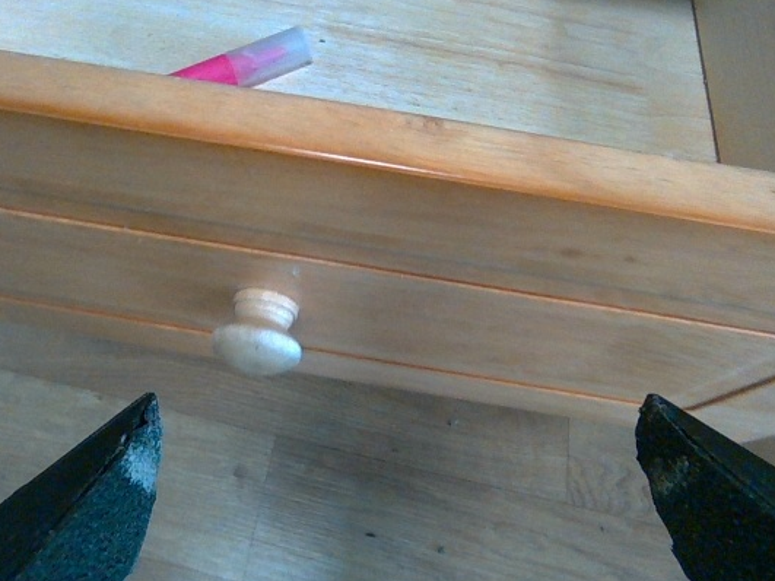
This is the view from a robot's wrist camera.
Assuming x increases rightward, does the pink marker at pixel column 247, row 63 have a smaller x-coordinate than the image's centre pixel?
Yes.
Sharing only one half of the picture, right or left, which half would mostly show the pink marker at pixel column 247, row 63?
Left.
